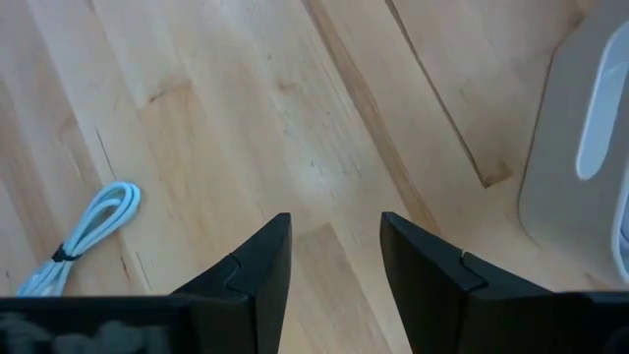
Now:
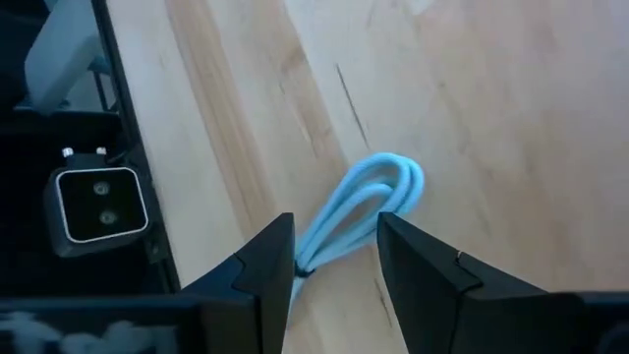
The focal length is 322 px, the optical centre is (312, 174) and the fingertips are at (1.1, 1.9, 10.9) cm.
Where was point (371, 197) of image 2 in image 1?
[108, 206]
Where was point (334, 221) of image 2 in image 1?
[89, 219]
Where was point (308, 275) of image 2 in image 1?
[74, 259]
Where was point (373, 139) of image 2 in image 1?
[118, 174]
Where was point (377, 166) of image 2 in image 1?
[115, 189]
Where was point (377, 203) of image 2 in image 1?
[112, 209]
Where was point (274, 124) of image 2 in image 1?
[56, 164]
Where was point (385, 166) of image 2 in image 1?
[119, 189]
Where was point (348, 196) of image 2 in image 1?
[97, 204]
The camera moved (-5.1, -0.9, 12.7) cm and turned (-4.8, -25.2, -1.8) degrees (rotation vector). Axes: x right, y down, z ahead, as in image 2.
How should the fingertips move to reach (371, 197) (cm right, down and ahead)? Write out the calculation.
In image 1: (108, 206)
Lens distortion: small
Without the rotation = (108, 206) rotated by (4.8, 25.2, 1.8) degrees = (272, 172)
Parallax in x = 272 - 371 = -99 px
Pixels from centre = 272 - 312 = -40 px
Depth = (focal length * move right - pixels from centre * move ahead) / parallax = (322 * (-5.1) - (-40) * 12.7) / (-99) = (-1642.2 - (-508)) / (-99) = -1134.2 / (-99) = 11.5 cm
Right of the camera = (x - centre x) * depth / focal length = (371 - 312) * 11.5 / 322 = 2.1 cm
Down from the camera = (y - centre y) * depth / focal length = (197 - 174) * 11.5 / 322 = 0.8 cm
From the fingertips = (right, down, depth) - fingertips = (2.1, 0.8, 11.5) - (1.1, 1.9, 10.9) = (1.0, -1.1, 0.6) cm
If I closed now, would that point be between the fingertips? maybe
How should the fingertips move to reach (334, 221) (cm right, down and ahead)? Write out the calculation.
In image 1: (89, 219)
Lens distortion: small
Without the rotation = (89, 219) rotated by (4.8, 25.2, 1.8) degrees = (258, 182)
Parallax in x = 258 - 334 = -76 px
Pixels from centre = 258 - 312 = -54 px
Depth = (focal length * move right - pixels from centre * move ahead) / parallax = (322 * (-5.1) - (-54) * 12.7) / (-76) = (-1642.2 - (-685.8)) / (-76) = -956.4 / (-76) = 12.6 cm
Right of the camera = (x - centre x) * depth / focal length = (334 - 312) * 12.6 / 322 = 0.9 cm
Down from the camera = (y - centre y) * depth / focal length = (221 - 174) * 12.6 / 322 = 1.8 cm
From the fingertips = (right, down, depth) - fingertips = (0.9, 1.8, 12.6) - (1.1, 1.9, 10.9) = (-0.2, -0.1, 1.7) cm
If I closed now, would that point be between the fingertips? no
